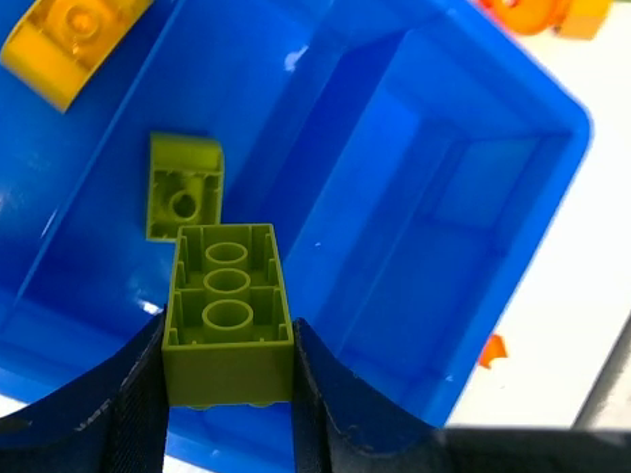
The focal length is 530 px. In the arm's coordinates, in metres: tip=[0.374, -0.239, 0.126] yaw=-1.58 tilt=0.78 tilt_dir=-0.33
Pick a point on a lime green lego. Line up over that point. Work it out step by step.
Lime green lego: pixel (226, 335)
Going straight down, the gripper lands at: (233, 326)
Error right in the image ≈ -0.006 m
Error up in the image ≈ 0.003 m
Image right, in the arm's axes = (cos(yaw), sin(yaw)) = (cos(-1.58), sin(-1.58)) = (-0.009, -1.000)
Image up, in the arm's axes = (-sin(yaw), cos(yaw)) = (1.000, -0.009)
Move = error right * image right + error up * image up = -0.006 * (-0.009, -1.000) + 0.003 * (1.000, -0.009) = (0.003, 0.006) m
Goal = tip + move = (0.374, -0.239) + (0.003, 0.006) = (0.377, -0.233) m
Length of the move = sqrt(0.003^2 + 0.006^2) = 0.007 m
Lined up before the move (within 0.02 m)? 0.007 < 0.02, so yes
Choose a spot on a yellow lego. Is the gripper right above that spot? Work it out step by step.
Yellow lego: pixel (83, 15)
Going straight down, the gripper lands at: (233, 326)
Error right in the image ≈ -0.038 m
Error up in the image ≈ 0.106 m
Image right, in the arm's axes = (cos(yaw), sin(yaw)) = (cos(-1.58), sin(-1.58)) = (-0.009, -1.000)
Image up, in the arm's axes = (-sin(yaw), cos(yaw)) = (1.000, -0.009)
Move = error right * image right + error up * image up = -0.038 * (-0.009, -1.000) + 0.106 * (1.000, -0.009) = (0.106, 0.037) m
Goal = tip + move = (0.374, -0.239) + (0.106, 0.037) = (0.480, -0.202) m
Length of the move = sqrt(0.106^2 + 0.037^2) = 0.112 m
Lined up (within 0.02 m)? 0.112 >= 0.02, so no
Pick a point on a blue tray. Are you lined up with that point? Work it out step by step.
Blue tray: pixel (408, 151)
Going straight down, the gripper lands at: (233, 326)
Error right in the image ≈ 0.129 m
Error up in the image ≈ 0.058 m
Image right, in the arm's axes = (cos(yaw), sin(yaw)) = (cos(-1.58), sin(-1.58)) = (-0.009, -1.000)
Image up, in the arm's axes = (-sin(yaw), cos(yaw)) = (1.000, -0.009)
Move = error right * image right + error up * image up = 0.129 * (-0.009, -1.000) + 0.058 * (1.000, -0.009) = (0.057, -0.130) m
Goal = tip + move = (0.374, -0.239) + (0.057, -0.130) = (0.431, -0.369) m
Length of the move = sqrt(0.057^2 + (-0.130)^2) = 0.142 m
Lined up (within 0.02 m)? 0.142 >= 0.02, so no
